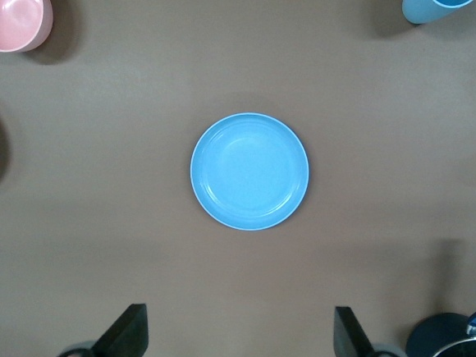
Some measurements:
**Question:** Distance from the pink bowl at [26, 20] to the blue plate at [249, 171]? [centimeters] Number only.
**Answer:** 42.7

**Question:** Tell me how wide the blue plate at [249, 171] is. [centimeters] Number only.
**Answer:** 20.0

**Question:** The blue plate at [249, 171] — depth? [centimeters] Number only.
**Answer:** 55.0

**Question:** Where along the depth axis is the pink bowl at [26, 20], counting from the camera? [centimeters] Number only.
**Answer:** 50.1

